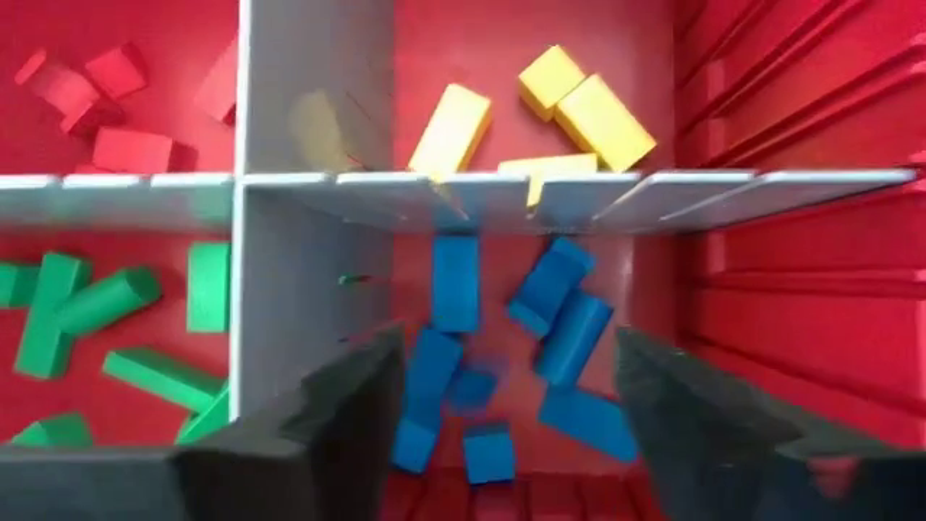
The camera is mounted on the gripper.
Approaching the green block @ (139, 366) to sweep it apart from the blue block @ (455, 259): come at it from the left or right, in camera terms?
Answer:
right
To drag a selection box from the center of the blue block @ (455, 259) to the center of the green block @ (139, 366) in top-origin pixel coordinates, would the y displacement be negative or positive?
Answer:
positive
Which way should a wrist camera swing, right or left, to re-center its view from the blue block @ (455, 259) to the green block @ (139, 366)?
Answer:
left
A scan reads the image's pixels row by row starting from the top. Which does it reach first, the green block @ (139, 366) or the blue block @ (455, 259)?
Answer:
the blue block
